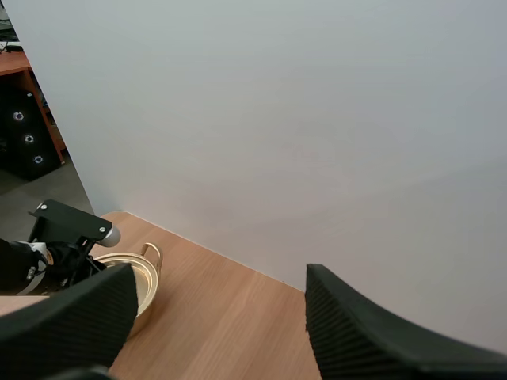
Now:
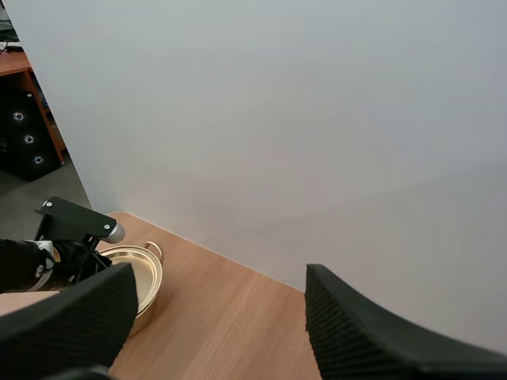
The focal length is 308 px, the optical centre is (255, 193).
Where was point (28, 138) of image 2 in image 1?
[28, 137]
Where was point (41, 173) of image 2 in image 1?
[41, 173]
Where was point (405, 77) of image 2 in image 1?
[405, 76]
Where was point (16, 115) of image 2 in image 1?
[16, 114]
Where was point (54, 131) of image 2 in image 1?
[54, 131]
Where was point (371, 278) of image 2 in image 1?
[371, 277]
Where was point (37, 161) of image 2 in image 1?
[37, 160]
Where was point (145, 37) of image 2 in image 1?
[144, 36]
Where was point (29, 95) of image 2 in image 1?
[29, 94]
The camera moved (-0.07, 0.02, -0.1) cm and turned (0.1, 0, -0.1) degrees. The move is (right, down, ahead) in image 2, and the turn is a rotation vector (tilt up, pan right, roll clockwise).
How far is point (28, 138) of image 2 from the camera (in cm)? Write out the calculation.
Match in image 1: (28, 137)
Lens distortion: small
Corrected for the turn = (28, 137) rotated by (-0.1, 0, 0.1) degrees = (28, 137)
Disparity in y = 137 - 138 = -1 px, too small to triangulate
Depth by eye ≈ 206.3 cm
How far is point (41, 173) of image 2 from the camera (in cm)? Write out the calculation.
Match in image 1: (41, 173)
Lens distortion: small
Corrected for the turn = (41, 173) rotated by (-0.1, 0, 0.1) degrees = (41, 173)
Disparity in x = 41 - 41 = 0 px, too small to triangulate
Depth by eye ≈ 221.5 cm
